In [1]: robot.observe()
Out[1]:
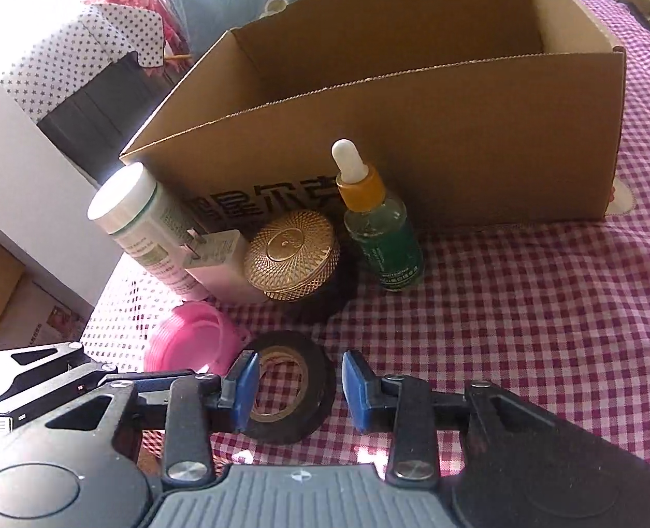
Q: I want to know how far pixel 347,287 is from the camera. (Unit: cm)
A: 22.0
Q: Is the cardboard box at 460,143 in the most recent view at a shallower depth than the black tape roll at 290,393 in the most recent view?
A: Yes.
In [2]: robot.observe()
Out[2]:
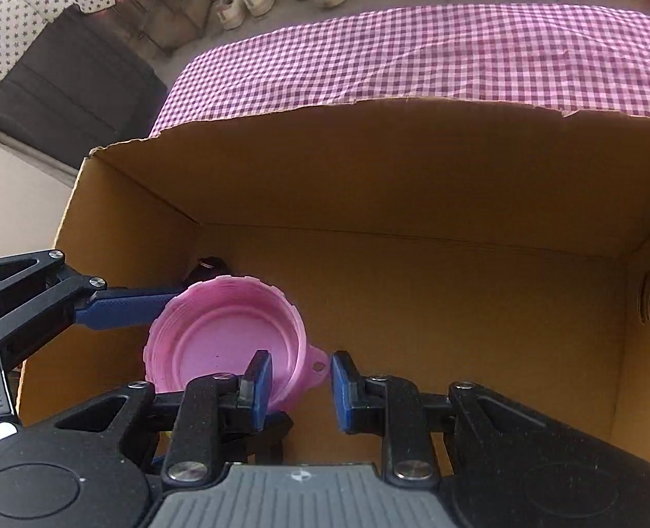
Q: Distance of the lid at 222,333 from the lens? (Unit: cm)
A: 15.0
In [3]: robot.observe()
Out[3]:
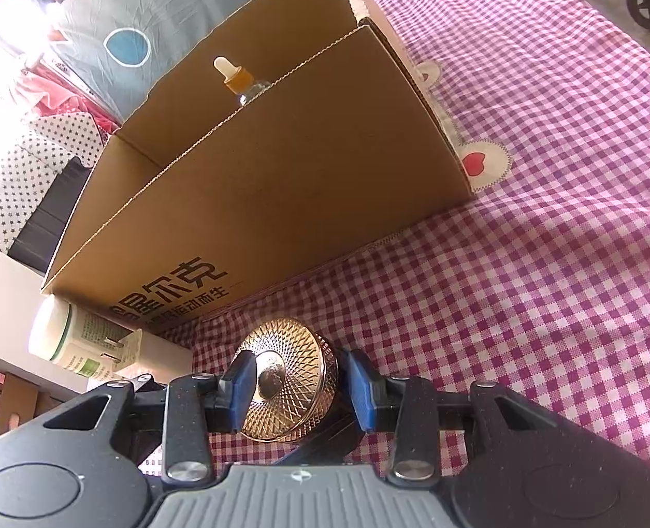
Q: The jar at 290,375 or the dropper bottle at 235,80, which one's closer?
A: jar
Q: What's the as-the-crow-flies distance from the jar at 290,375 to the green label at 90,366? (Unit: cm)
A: 19.6
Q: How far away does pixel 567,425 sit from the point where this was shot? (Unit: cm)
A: 6.6
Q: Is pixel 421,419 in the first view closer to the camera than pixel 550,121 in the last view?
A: Yes.
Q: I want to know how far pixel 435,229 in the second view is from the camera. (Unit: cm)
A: 19.6
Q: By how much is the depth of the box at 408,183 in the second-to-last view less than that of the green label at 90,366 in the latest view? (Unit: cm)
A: 7.5
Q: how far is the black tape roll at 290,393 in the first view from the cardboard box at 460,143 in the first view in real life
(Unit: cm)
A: 15.7
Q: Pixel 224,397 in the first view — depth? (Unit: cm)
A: 9.3
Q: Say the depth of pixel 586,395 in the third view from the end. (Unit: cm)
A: 13.9
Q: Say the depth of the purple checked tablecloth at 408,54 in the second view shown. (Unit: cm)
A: 26.5
